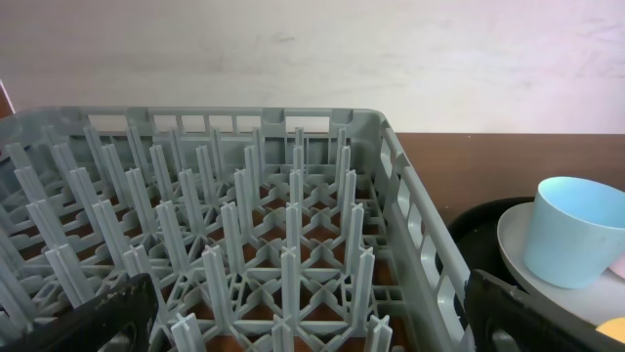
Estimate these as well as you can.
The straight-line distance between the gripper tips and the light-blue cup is 286 millimetres.
